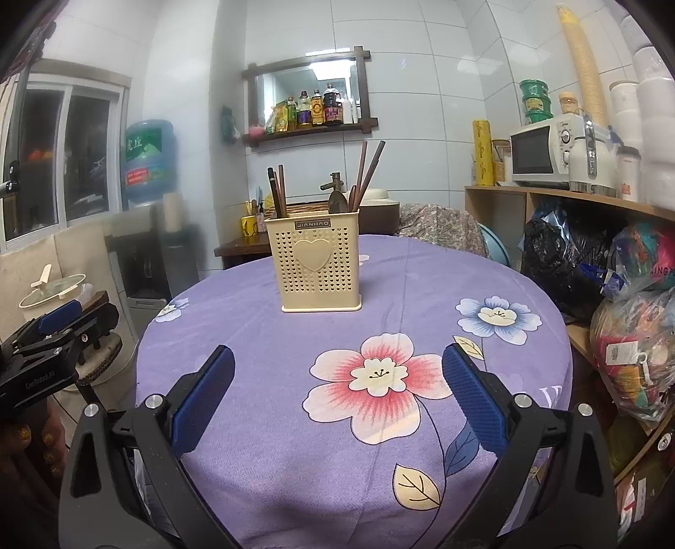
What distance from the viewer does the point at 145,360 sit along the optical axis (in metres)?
0.28

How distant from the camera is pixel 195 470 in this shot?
0.462 feet

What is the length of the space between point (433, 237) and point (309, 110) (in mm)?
949

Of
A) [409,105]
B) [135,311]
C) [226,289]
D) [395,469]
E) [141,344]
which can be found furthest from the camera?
[409,105]

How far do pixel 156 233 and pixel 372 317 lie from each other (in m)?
0.97

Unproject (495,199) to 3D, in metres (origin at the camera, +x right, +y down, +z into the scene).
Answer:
(0.917, -0.425, 1.272)

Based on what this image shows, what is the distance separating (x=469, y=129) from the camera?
1.22 meters

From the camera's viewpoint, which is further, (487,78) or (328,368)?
(487,78)

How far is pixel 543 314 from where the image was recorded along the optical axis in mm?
314

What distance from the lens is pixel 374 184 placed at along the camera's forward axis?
1383 mm

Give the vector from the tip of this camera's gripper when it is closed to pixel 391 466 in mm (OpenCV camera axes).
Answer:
(39, 109, 23)

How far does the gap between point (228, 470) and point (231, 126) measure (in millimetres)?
1383

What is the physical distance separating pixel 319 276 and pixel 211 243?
952mm

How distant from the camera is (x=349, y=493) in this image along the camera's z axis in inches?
5.23

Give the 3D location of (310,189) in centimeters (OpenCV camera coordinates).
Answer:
(-15.8, -47.2, 142.1)

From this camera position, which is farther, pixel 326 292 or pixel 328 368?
pixel 326 292

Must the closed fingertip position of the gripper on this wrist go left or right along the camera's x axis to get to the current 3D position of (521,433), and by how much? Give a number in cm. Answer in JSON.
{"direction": "right", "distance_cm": 5.0}

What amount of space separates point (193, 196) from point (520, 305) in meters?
1.30

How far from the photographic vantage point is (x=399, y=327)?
353mm

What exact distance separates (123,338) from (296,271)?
1179mm

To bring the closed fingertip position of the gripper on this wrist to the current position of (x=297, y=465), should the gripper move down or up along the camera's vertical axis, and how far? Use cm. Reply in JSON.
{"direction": "down", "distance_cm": 11.3}

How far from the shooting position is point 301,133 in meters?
1.27

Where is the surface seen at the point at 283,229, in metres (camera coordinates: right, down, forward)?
(-0.082, -0.064, 0.375)

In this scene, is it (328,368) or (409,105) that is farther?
(409,105)

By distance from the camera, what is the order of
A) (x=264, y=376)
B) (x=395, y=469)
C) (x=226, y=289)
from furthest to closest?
(x=226, y=289) → (x=264, y=376) → (x=395, y=469)

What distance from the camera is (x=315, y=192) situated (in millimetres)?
1425

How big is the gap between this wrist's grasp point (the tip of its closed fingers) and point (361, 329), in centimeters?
23.3
